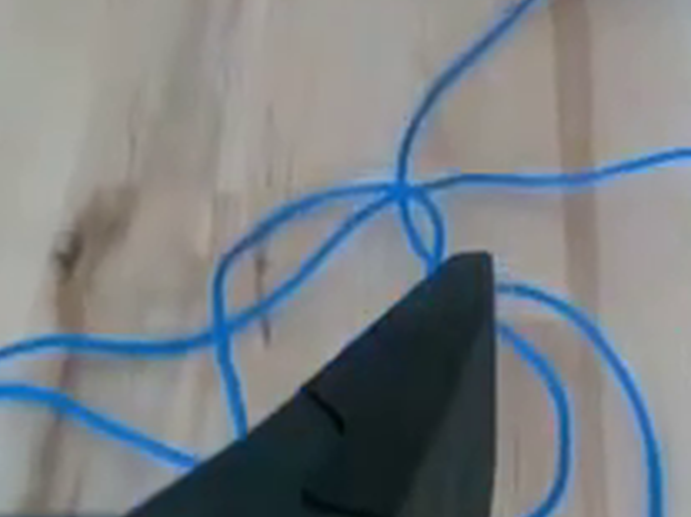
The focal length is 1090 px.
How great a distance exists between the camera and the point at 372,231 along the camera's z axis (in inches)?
11.39

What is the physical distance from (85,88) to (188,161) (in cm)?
3.9

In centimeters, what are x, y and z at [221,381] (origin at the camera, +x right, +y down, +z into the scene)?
(-2.8, 2.8, 26.7)

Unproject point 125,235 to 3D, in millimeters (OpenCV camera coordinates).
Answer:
(-55, -7, 286)

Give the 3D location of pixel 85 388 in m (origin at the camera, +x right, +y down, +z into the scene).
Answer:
(-0.059, 0.029, 0.265)

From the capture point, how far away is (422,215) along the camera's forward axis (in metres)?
0.293

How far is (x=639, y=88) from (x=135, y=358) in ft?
0.548

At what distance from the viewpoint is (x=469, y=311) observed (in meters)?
0.089

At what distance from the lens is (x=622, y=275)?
28.6 centimetres

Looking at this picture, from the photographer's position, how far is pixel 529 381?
0.269m

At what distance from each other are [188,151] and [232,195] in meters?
0.019

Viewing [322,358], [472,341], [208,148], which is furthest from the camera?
[208,148]

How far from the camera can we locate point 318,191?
0.970 feet

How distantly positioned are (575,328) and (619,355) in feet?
0.043

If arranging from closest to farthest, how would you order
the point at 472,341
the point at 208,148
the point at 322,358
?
the point at 472,341 → the point at 322,358 → the point at 208,148

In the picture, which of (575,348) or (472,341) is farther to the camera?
(575,348)

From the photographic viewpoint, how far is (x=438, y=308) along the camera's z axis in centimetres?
9.0

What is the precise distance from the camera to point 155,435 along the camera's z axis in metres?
0.260

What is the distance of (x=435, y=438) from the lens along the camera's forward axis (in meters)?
0.070

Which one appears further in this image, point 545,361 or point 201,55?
point 201,55

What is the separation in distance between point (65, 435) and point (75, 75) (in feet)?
0.353

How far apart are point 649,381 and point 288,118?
0.405 ft

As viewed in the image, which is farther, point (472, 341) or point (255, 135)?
point (255, 135)
